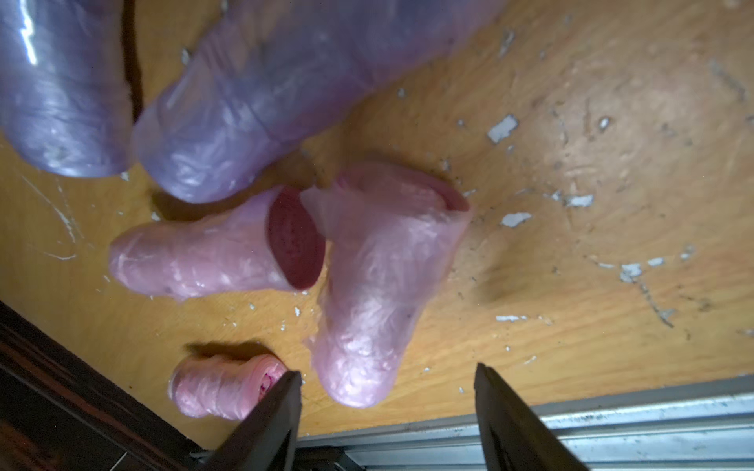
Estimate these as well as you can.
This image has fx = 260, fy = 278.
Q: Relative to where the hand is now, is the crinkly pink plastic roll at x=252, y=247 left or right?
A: left
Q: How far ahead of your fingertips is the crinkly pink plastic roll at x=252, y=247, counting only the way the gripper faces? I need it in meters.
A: roughly 0.018 m
